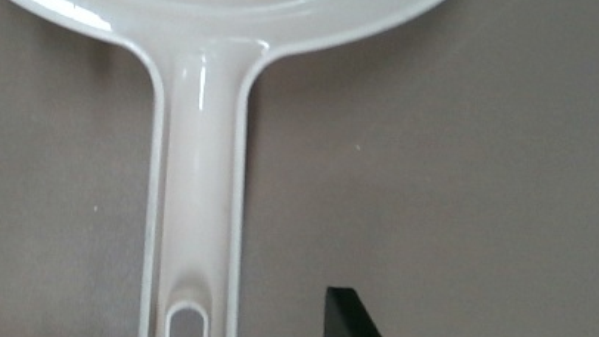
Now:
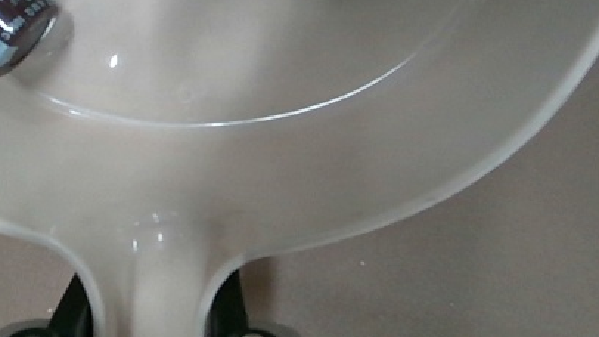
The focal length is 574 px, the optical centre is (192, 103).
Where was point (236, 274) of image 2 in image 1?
on the gripper
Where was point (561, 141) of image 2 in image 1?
[501, 37]
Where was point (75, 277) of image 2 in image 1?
on the gripper
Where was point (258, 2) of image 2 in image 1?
out of view
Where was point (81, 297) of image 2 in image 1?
on the gripper
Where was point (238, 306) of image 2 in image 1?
on the gripper
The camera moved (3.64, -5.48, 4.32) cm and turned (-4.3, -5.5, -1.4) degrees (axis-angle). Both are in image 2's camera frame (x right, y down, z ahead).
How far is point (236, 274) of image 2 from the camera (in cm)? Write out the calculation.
In image 1: it moves with the camera, so can't triangulate
Depth ≈ 14.7 cm
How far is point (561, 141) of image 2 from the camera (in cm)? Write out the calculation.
In image 1: (501, 37)
Lens distortion: small
With the camera's turn undone = (501, 37) rotated by (4.3, 5.5, 1.4) degrees = (583, -4)
Disparity in y = -4 − 141 = -145 px
Pixels from centre = -4 − 103 = -107 px
Depth = (focal length × move down − pixels from centre × move ahead) ÷ disparity = (574 × (-5.48) − (-107) × 4.32) ÷ (-145) = (-3145.52 − (-462.24)) ÷ (-145) = -2683.28 ÷ (-145) = 18.5 cm
